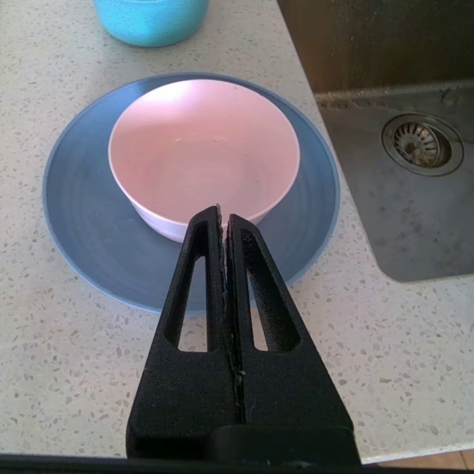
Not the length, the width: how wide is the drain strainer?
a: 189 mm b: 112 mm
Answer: b
